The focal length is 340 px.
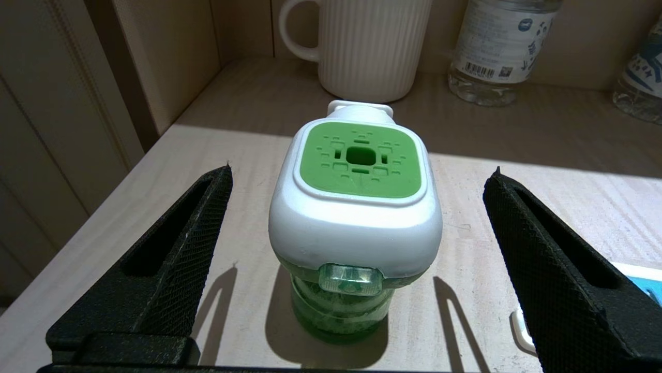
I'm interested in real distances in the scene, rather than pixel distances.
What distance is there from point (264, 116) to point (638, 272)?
0.793ft

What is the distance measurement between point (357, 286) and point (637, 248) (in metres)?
0.19

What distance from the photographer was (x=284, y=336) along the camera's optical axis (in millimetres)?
141

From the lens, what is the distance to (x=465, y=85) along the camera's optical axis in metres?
0.30

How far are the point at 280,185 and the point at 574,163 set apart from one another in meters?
0.24

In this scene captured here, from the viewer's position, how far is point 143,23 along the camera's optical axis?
0.21 metres

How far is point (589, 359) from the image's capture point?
0.07m

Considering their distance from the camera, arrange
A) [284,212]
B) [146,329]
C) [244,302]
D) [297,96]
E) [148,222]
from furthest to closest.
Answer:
[297,96], [148,222], [244,302], [284,212], [146,329]

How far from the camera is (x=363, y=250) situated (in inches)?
3.40

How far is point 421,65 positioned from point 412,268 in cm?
30.0

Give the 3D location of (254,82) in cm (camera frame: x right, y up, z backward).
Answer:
(-7.3, 10.0, -31.1)

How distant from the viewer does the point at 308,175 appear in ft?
0.30

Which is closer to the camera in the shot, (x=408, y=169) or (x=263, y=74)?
(x=408, y=169)

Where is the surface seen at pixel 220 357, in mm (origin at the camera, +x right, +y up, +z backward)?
(-45, -67, -133)

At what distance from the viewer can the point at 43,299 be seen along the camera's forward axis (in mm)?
146

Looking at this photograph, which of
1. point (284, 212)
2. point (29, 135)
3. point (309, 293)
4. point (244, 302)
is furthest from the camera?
point (29, 135)

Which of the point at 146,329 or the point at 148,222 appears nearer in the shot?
the point at 146,329

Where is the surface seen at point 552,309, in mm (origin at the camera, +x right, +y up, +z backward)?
(54, -29, -82)

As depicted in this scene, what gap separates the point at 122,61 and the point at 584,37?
0.39m

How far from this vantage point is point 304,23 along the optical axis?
28.3 cm

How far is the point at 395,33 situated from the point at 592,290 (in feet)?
0.76

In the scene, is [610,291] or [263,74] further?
[263,74]

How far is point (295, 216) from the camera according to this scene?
8.8 centimetres
